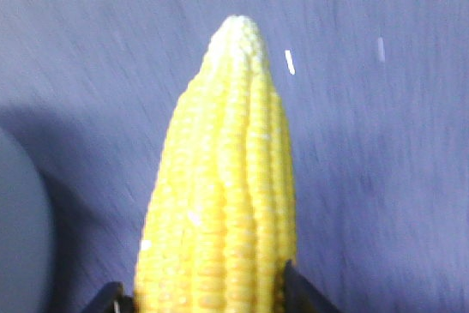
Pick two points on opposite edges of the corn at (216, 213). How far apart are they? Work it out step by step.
Physical size ≈ 4.0 cm
Edge pixels: (147, 213), (295, 213)
Size in pixels = 295 - 147 = 148 px
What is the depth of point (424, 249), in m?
0.227
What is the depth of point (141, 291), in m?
0.100
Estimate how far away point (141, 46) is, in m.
0.369
